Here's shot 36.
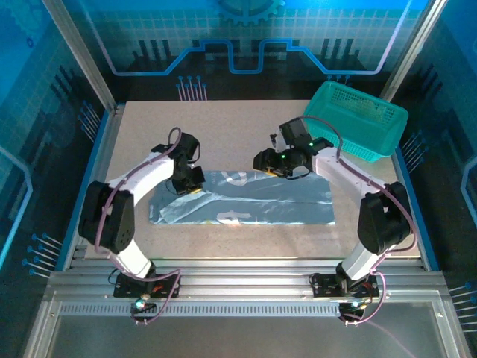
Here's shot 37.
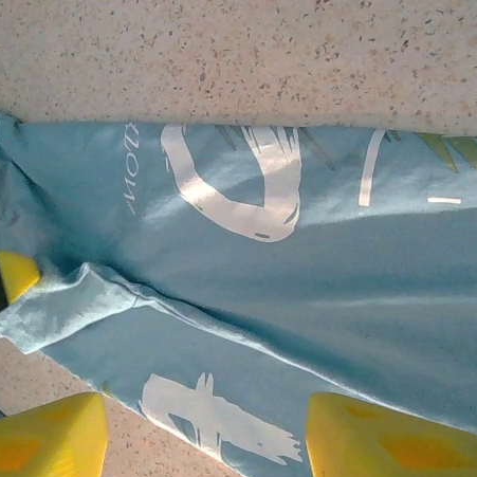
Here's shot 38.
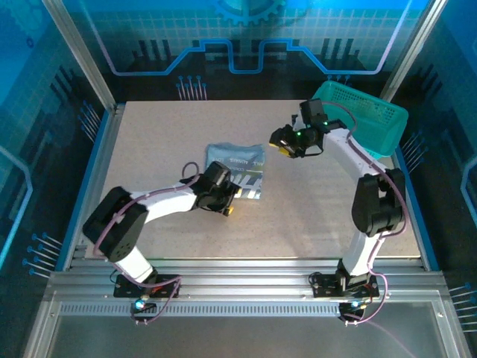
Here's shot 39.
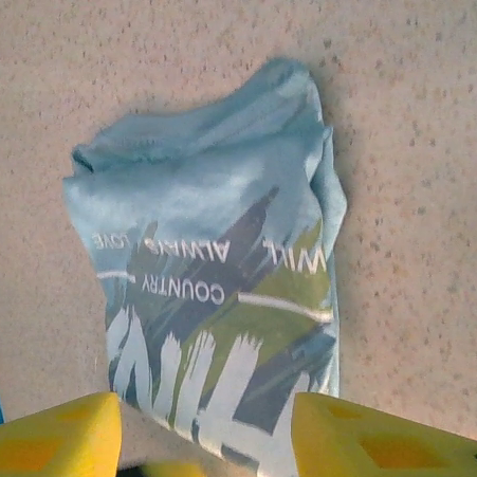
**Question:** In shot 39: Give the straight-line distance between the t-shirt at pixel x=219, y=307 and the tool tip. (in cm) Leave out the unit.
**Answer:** 16.3

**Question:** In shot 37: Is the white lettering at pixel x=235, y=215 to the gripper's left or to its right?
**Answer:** right

